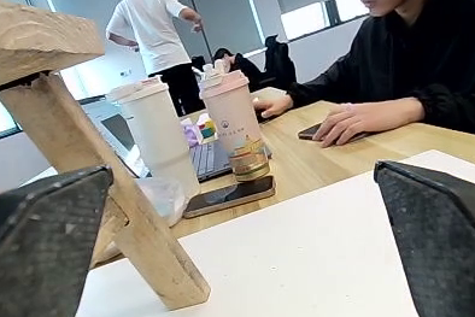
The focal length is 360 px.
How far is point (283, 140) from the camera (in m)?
0.84
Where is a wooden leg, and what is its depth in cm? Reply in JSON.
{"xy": [52, 118], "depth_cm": 22.6}
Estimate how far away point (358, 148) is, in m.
0.62
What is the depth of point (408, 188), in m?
0.08
